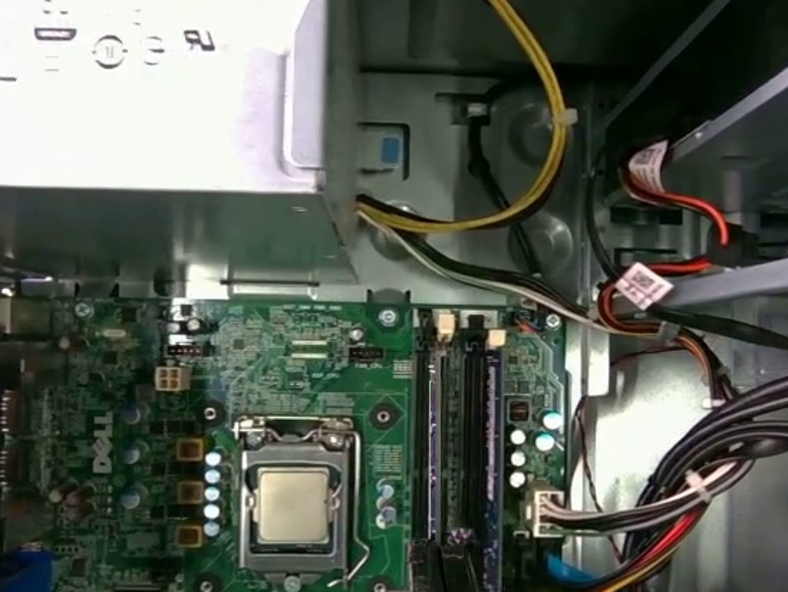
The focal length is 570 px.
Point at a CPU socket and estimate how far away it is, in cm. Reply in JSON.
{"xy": [299, 492], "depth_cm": 24.1}
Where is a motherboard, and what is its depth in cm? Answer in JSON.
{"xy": [236, 463], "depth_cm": 24.5}
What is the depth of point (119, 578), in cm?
24.4
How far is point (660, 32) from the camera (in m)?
0.215
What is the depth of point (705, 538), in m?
0.271
